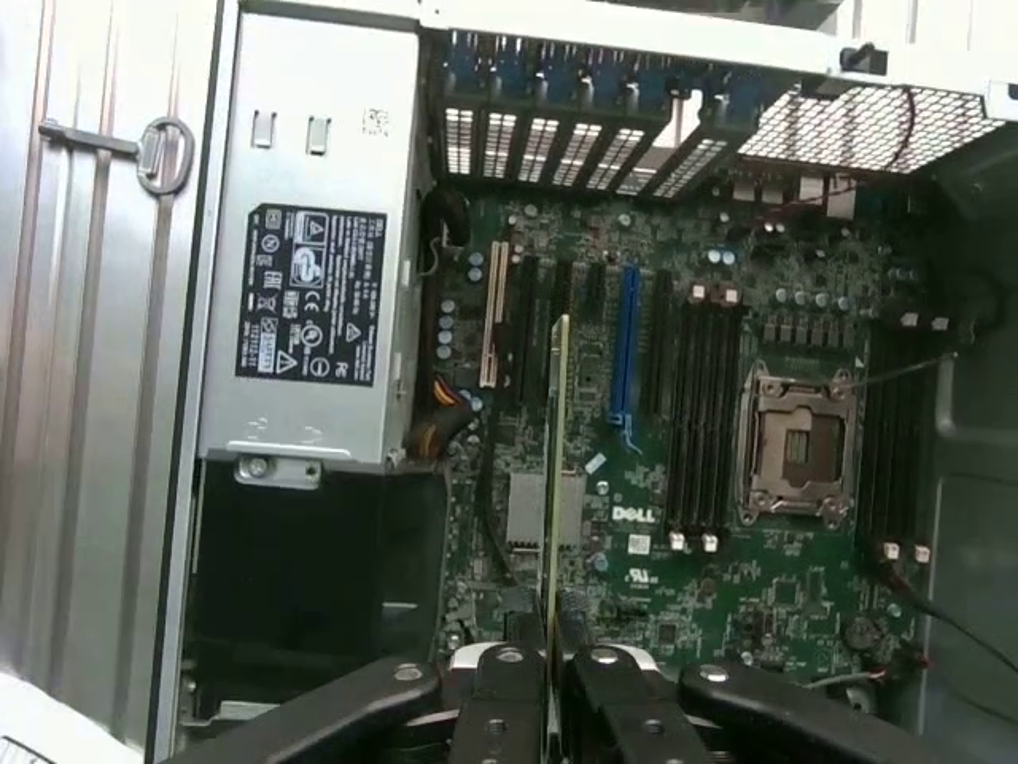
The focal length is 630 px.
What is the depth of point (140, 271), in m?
0.38
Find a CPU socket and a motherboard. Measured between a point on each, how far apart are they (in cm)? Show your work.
CPU socket: at (797, 433), depth ≈ 39.2 cm
Motherboard: at (734, 473), depth ≈ 38.9 cm
Difference in the image plane ≈ 4.8 cm
Depth difference = 39.2 - 38.9 = 0.3 cm
Distance = sqrt(difference in the image plane^2 + depth difference^2) = sqrt(4.8^2 + 0.3^2) = 4.8 cm
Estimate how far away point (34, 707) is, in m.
0.38
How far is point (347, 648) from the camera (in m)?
0.23
